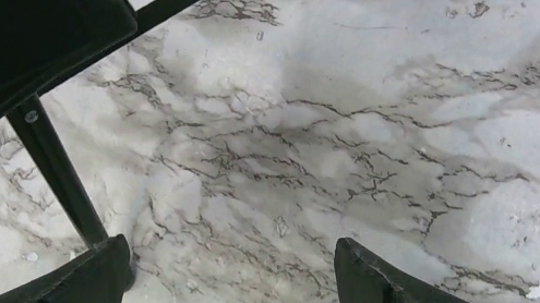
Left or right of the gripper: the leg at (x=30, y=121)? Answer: Left.
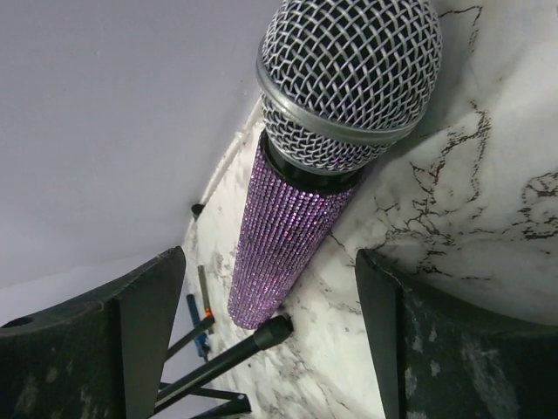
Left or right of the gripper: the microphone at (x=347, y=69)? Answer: Right.
